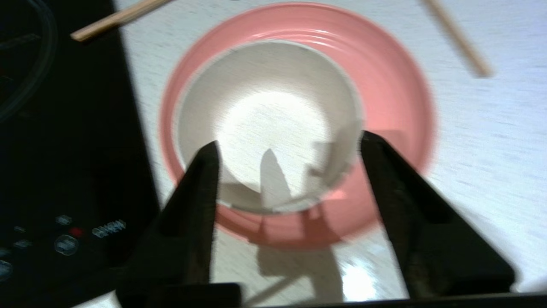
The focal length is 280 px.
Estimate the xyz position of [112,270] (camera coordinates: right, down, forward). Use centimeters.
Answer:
(-11.2, 8.0, 19.6)

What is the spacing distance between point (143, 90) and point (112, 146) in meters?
0.06

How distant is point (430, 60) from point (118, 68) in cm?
29.2

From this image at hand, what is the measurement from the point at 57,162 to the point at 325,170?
8.61 inches

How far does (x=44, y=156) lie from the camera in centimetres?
23.2

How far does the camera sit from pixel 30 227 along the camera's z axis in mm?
210

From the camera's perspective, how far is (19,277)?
7.74 inches

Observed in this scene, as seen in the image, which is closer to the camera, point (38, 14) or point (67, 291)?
point (67, 291)

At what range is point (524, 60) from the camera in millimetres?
246

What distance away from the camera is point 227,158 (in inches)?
8.75

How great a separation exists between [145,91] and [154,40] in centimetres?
6.0

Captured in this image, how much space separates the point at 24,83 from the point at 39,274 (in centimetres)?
17.7

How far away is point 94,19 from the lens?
28.7 cm

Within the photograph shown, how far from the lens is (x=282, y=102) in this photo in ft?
0.77

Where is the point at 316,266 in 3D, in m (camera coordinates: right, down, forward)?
(0.032, 0.077, 0.198)

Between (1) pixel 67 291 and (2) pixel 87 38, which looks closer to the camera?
(1) pixel 67 291

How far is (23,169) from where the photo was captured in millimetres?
228

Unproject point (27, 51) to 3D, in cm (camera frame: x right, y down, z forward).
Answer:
(-23.8, -10.4, 27.3)

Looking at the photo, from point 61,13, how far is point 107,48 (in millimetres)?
75

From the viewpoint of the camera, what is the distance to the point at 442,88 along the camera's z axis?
0.24 meters

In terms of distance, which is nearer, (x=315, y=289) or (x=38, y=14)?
(x=315, y=289)
